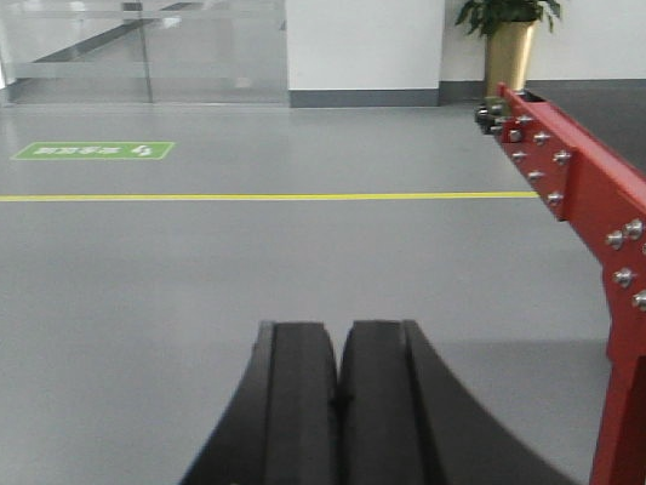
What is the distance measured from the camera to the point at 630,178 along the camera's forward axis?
25.53 inches

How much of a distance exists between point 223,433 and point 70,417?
143.7 centimetres

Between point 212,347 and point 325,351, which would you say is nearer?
point 325,351

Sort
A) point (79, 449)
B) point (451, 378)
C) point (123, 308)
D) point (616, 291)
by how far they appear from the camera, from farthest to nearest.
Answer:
point (123, 308), point (79, 449), point (616, 291), point (451, 378)

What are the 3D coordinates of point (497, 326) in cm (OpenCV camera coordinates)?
(47.4, 22.8, 165.1)

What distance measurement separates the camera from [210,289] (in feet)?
6.035

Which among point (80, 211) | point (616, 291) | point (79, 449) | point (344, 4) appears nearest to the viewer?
point (616, 291)

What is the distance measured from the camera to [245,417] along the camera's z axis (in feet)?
0.334

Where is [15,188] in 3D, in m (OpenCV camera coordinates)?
(-1.297, -0.231, 2.583)

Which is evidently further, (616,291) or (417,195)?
(417,195)

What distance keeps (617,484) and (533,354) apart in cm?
78.9

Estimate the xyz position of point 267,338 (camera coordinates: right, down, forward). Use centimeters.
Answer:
(-1.1, 1.8, 11.7)

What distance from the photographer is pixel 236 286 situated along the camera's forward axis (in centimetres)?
185.1

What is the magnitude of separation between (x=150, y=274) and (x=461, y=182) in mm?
1357

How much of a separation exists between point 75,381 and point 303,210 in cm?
109.0

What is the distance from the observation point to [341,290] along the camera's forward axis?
1.821m

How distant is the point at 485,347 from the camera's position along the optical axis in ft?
5.162

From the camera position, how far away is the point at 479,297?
69.97 inches

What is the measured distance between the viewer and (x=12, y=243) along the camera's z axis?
2143 mm

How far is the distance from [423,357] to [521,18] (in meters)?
3.671

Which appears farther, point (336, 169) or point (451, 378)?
point (336, 169)

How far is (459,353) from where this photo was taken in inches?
61.24

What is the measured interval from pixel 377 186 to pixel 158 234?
0.925 metres
